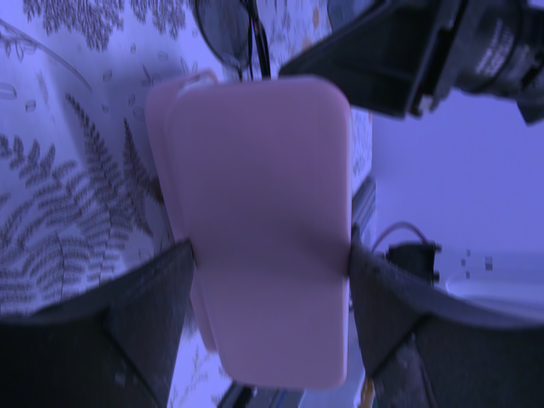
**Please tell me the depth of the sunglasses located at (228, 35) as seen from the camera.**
22.5 cm

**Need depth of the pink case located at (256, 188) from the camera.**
12.8 cm

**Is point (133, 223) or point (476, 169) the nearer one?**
Point (133, 223)

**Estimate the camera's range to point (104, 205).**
15.2 cm

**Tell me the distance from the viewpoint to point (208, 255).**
14.5 cm

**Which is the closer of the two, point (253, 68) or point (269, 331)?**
Point (269, 331)

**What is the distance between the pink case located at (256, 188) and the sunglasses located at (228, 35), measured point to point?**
14.9 cm

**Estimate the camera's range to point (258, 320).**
15.7 cm

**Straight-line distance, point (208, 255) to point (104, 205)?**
5.5 cm

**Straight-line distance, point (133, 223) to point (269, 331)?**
8.6 cm

